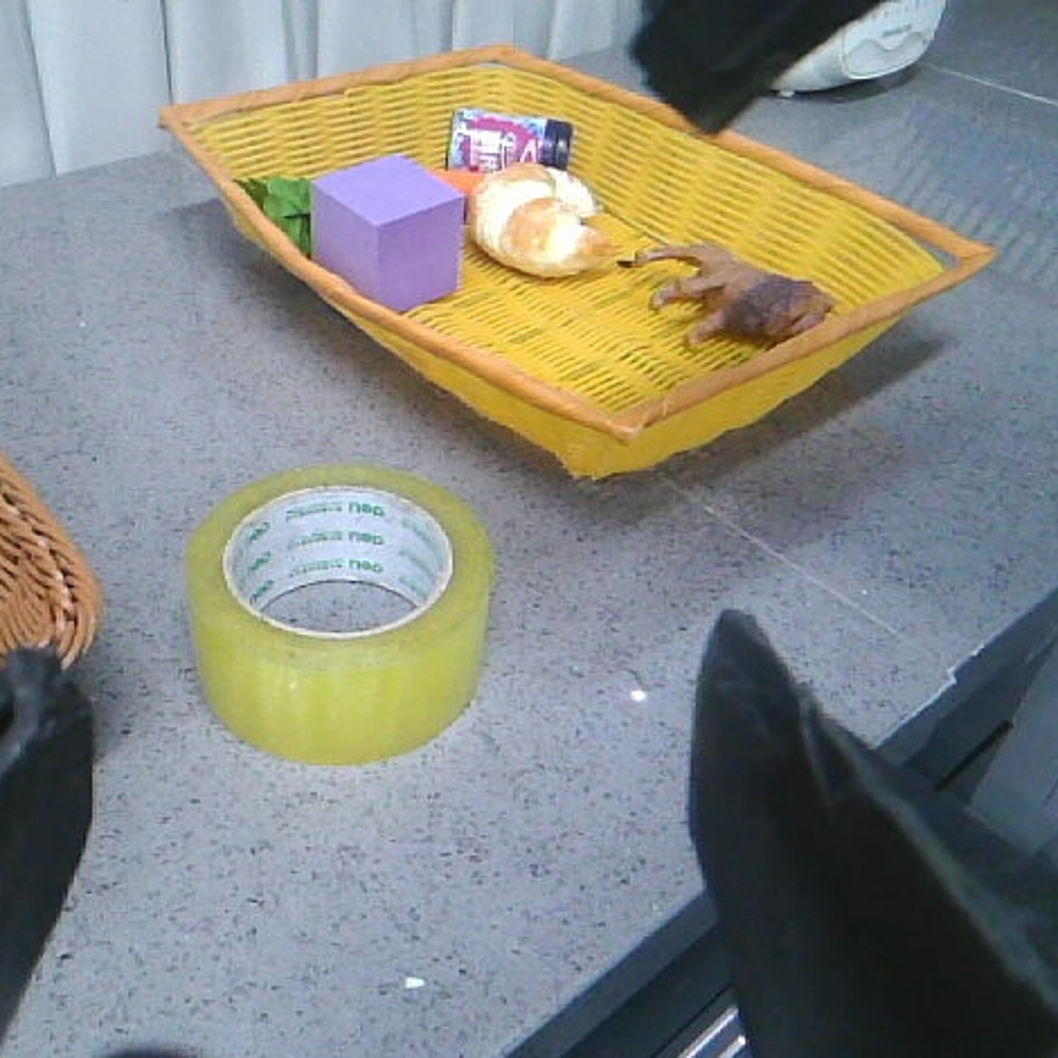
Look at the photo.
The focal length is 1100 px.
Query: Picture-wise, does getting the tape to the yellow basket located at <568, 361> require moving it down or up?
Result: up
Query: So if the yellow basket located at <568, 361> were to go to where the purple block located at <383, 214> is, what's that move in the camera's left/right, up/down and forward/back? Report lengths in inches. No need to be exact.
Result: left 4, up 3, back 0
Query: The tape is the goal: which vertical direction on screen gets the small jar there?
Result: down
